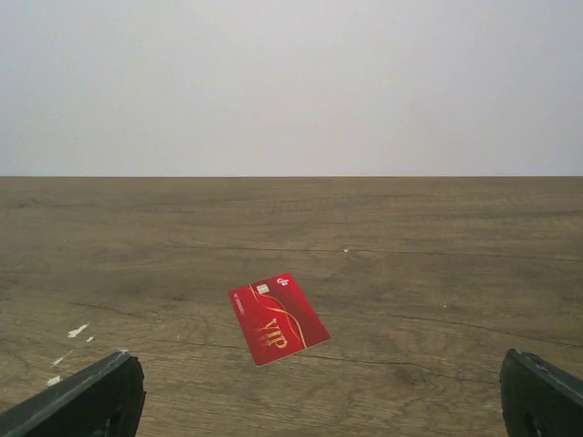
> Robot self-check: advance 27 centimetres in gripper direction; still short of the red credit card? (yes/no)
No
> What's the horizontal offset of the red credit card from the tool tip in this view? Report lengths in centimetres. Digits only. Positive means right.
-3.0
